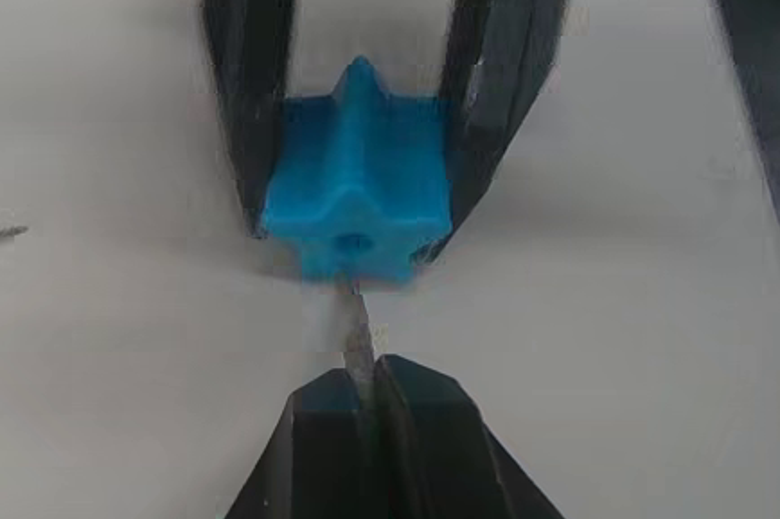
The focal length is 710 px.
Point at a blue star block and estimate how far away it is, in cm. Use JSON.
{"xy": [360, 187], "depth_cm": 11.4}
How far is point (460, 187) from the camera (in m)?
0.126
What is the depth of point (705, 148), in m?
0.167
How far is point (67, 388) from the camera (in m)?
0.126
